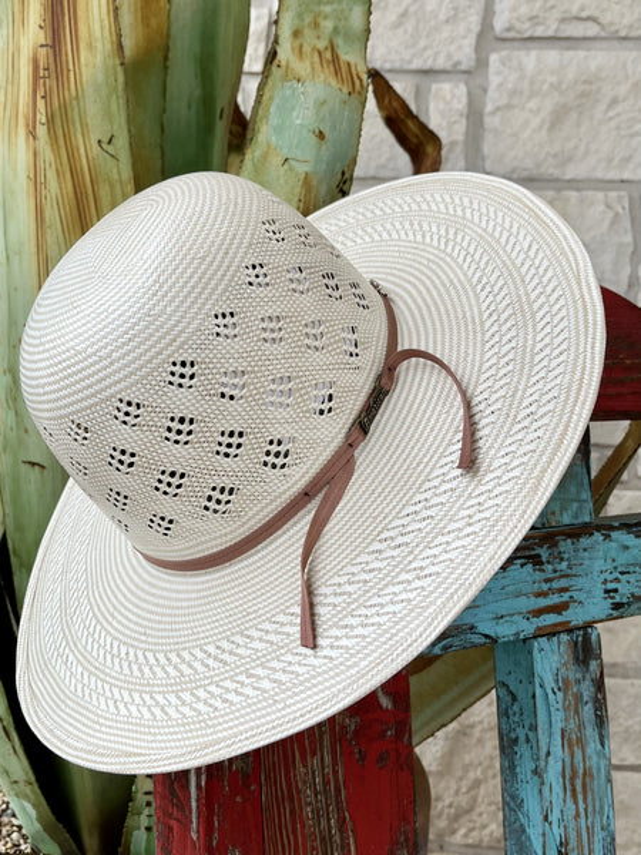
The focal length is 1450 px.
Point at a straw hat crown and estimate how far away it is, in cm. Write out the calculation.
Location: (198, 361)
Endpoints: (118, 526), (281, 201)
Apparent size = √((281 − 118)² + (526 − 201)²) = 364 px
Actual size ≈ 18.6 cm
Depth = focal length × actual size ÷ apparent size = 1450 × 18.6 ÷ 364 = 74.1 cm
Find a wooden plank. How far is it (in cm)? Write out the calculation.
Location: (302, 791)
Endpoints: (157, 831), (410, 760)
Apparent size = √((410 − 157)² + (831 − 760)²) = 263 px
Actual size ≈ 15.0 cm
Depth = focal length × actual size ÷ apparent size = 1450 × 15.0 ÷ 263 = 82.7 cm
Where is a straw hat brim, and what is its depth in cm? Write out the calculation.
Location: (385, 529)
Endpoints: (86, 764), (581, 247)
Apparent size = √((581 − 86)² + (764 − 247)²) = 716 px
Actual size ≈ 38.3 cm
Depth = focal length × actual size ÷ apparent size = 1450 × 38.3 ÷ 716 = 77.6 cm
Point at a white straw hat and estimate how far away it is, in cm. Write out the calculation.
Location: (244, 442)
Endpoints: (34, 728), (522, 190)
Apparent size = √((522 − 34)² + (728 − 190)²) = 726 px
Actual size ≈ 37.9 cm
Depth = focal length × actual size ÷ apparent size = 1450 × 37.9 ÷ 726 = 75.7 cm
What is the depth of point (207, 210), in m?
0.741
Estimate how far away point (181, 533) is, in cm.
77.1
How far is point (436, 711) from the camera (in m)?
1.115
